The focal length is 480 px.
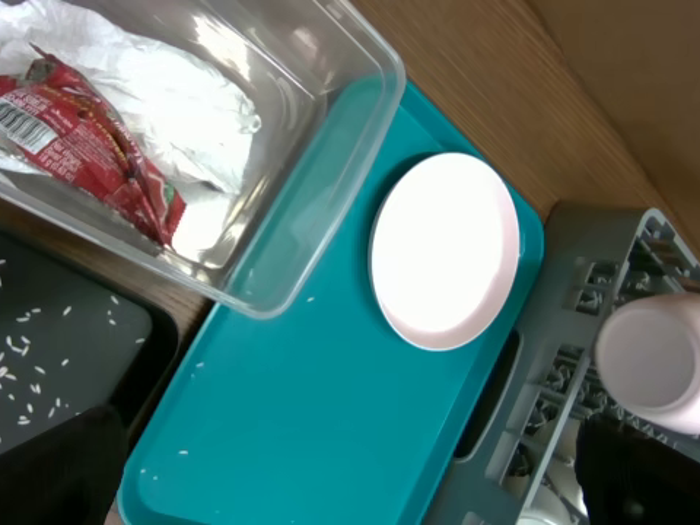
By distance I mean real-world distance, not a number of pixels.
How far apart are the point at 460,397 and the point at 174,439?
289mm

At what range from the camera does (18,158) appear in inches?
9.81

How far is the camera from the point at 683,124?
0.539m

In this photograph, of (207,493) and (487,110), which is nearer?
(207,493)

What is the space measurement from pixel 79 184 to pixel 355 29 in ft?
0.601

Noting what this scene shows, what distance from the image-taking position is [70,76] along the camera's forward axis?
9.63 inches

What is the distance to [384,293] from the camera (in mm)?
417

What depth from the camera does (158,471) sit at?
0.348 metres

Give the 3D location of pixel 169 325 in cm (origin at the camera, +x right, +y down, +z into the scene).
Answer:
(-12.8, 4.5, 33.6)

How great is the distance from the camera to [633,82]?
520 mm

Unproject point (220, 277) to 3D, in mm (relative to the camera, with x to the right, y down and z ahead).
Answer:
(-95, 11, 349)

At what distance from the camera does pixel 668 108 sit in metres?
0.527

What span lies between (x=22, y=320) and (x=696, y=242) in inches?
34.43

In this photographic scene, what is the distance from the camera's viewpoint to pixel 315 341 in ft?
1.325

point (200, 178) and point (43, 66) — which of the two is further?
point (200, 178)

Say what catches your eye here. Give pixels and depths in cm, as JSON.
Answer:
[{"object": "crinkled red printed snack wrapper", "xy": [76, 153], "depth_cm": 26.1}, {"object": "crumpled white paper napkin", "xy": [200, 108], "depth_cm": 30.5}]

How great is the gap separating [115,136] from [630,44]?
0.494 metres

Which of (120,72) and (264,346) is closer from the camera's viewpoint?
(120,72)
